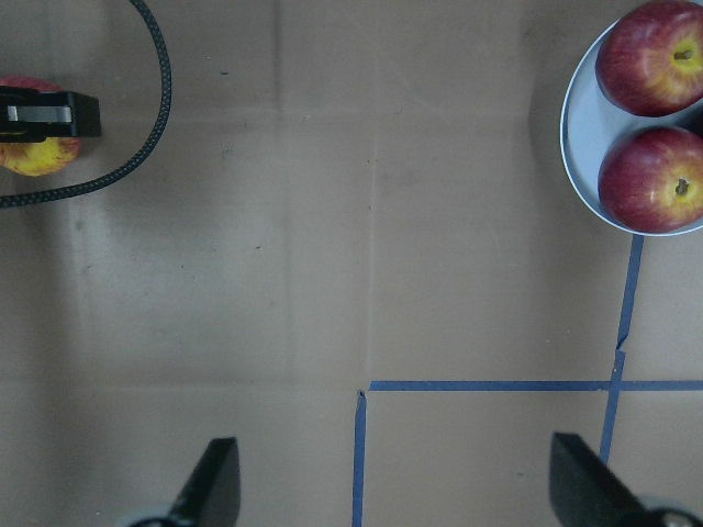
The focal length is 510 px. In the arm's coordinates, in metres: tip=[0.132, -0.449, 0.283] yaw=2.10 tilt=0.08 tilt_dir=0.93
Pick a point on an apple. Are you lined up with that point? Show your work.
Apple: pixel (650, 55)
Going straight down, the gripper lands at: (359, 273)
Offset right in the image ≈ 0.197 m
Offset up in the image ≈ 0.158 m
Image right, in the arm's axes = (cos(yaw), sin(yaw)) = (cos(2.10), sin(2.10)) = (-0.505, 0.863)
Image up, in the arm's axes = (-sin(yaw), cos(yaw)) = (-0.863, -0.505)
Move = offset right × image right + offset up × image up = 0.197 × (-0.505, 0.863) + 0.158 × (-0.863, -0.505) = (-0.236, 0.090) m
Goal = tip + move = (0.132, -0.449) + (-0.236, 0.090) = (-0.104, -0.359) m
Length of the move = √((-0.236)² + 0.090²) = 0.253 m
Lined up (within 0.02 m)? 0.253 ≥ 0.02, so no
